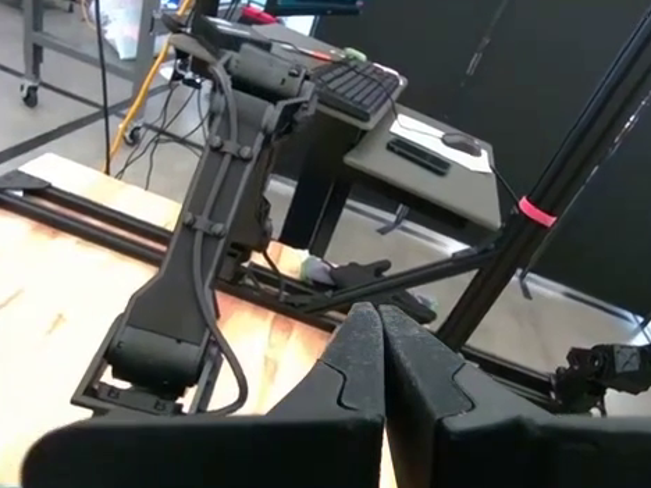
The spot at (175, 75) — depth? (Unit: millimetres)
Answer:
1050 millimetres or so.
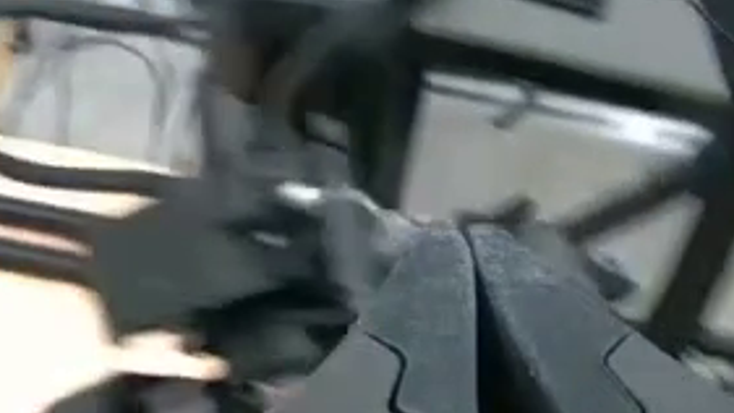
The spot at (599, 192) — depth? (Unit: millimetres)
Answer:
2453 millimetres or so.
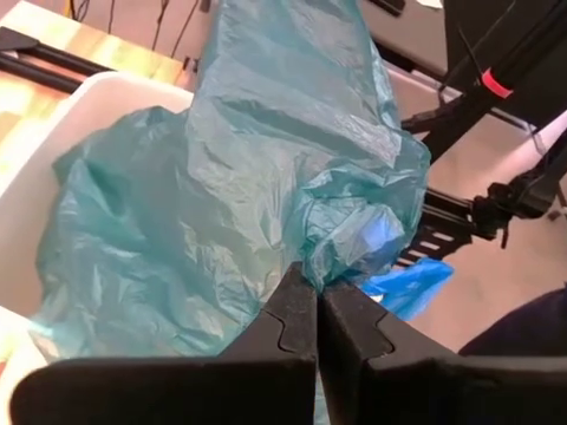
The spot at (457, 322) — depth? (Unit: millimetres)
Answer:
1713 millimetres or so.
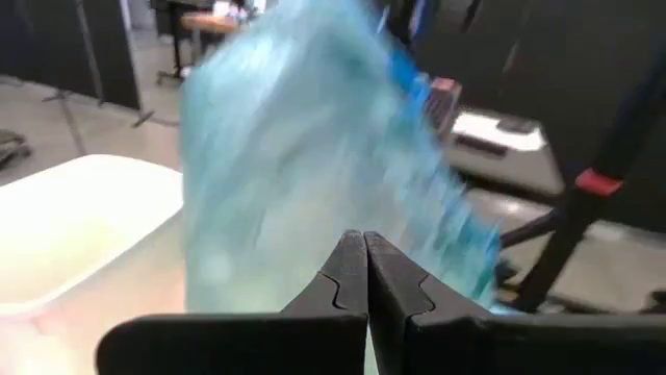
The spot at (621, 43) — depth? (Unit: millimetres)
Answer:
1931 millimetres or so.
